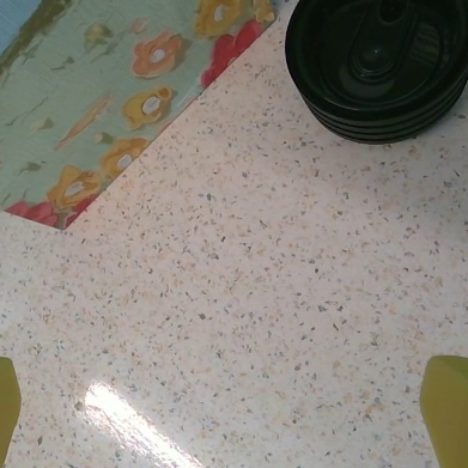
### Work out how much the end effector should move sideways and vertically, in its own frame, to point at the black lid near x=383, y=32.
3.4 inches right / 1.8 inches up

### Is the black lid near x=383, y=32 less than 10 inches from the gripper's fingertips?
Yes

